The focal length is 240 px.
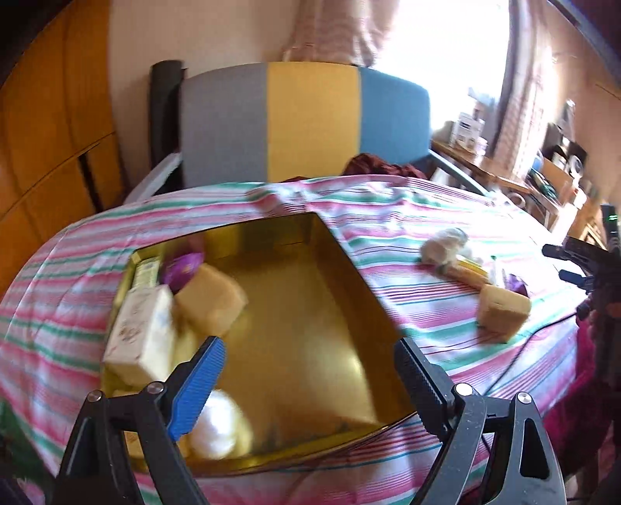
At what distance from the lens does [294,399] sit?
202mm

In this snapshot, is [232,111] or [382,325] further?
[232,111]

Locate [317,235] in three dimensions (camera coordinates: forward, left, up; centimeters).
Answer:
(34.2, -1.2, 5.2)

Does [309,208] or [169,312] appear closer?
[169,312]

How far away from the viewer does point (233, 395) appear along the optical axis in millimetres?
200

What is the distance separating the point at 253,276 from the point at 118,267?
257 millimetres

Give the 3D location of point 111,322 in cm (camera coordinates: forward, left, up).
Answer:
(18.7, 21.1, -5.4)

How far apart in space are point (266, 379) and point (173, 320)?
0.129 metres

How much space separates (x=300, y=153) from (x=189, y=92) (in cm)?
57.0

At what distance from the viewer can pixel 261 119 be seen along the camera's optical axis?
0.795 meters

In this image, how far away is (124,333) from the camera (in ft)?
0.582

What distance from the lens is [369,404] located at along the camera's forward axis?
0.199 meters

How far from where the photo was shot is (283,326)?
0.260 metres

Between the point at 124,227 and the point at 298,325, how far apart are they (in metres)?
0.440

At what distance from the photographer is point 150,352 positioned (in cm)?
17.6

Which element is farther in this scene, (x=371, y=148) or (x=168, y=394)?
(x=371, y=148)

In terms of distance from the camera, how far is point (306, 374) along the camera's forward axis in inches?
8.70

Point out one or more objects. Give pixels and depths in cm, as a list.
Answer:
- purple packet [183,268]: 27.4 cm
- golden tray [311,311]: 27.6 cm
- yellow sponge [212,303]: 23.3 cm
- white box [144,334]: 18.0 cm
- white ball [217,424]: 14.0 cm
